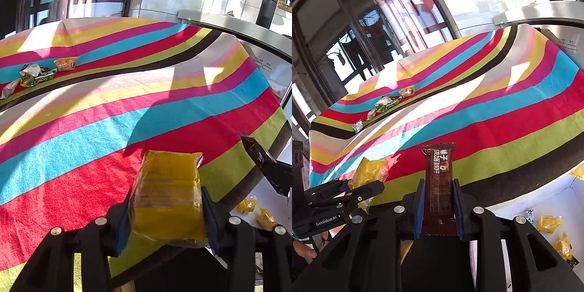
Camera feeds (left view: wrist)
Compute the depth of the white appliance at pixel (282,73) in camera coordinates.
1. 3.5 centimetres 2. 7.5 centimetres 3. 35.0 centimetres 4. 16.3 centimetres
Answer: 3.
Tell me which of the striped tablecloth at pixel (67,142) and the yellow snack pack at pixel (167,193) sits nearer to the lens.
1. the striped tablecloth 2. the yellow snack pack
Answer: 2.
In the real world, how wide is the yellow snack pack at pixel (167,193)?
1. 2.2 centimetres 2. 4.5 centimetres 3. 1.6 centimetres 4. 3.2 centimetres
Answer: 2.
